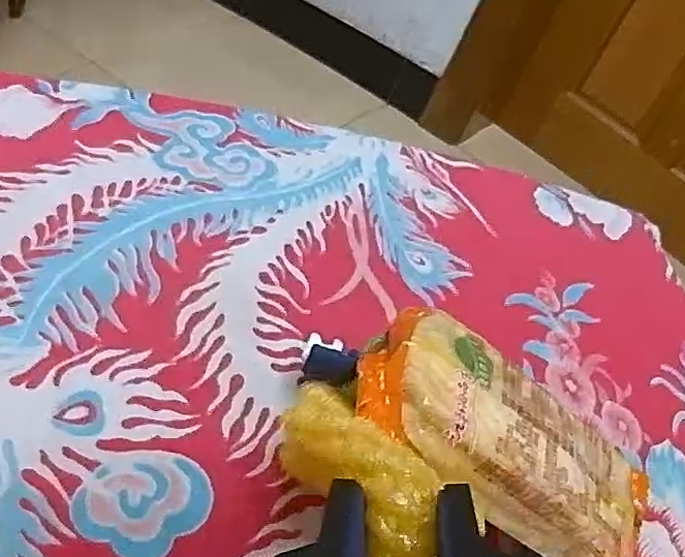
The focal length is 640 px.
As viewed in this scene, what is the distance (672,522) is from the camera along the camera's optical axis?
0.661 ft

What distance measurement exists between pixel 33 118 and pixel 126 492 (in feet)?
0.561

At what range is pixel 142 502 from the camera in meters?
0.155

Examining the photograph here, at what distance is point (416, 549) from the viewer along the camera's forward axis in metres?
0.118

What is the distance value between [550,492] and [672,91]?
141.7cm

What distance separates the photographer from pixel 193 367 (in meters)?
0.190

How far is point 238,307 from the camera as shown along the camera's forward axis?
212mm

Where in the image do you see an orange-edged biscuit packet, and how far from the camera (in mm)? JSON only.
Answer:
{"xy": [525, 443], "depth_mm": 148}

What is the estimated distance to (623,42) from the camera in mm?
1295

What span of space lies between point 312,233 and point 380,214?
37 millimetres

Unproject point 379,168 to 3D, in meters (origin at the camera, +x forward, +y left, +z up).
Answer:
(0.294, -0.017, 0.051)

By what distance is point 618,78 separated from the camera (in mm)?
1342

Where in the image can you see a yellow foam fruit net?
(395, 518)

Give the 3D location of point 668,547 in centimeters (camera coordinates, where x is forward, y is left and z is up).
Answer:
(19.3, -11.6, -9.5)

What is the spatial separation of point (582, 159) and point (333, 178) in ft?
4.473

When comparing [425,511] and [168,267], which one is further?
[168,267]

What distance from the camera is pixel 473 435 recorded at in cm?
14.0

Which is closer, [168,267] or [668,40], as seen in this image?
[168,267]
